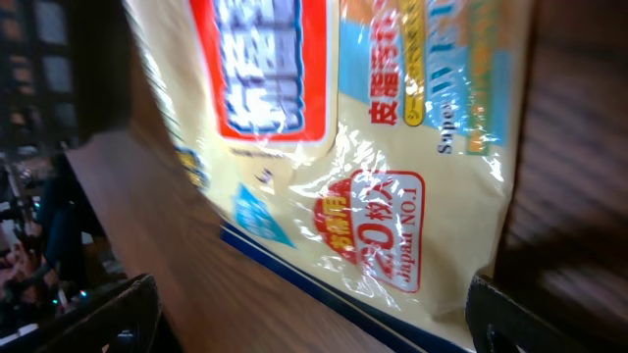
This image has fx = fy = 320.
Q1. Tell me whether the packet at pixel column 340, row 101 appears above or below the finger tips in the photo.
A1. above

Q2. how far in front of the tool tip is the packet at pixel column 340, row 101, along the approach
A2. 0.023 m

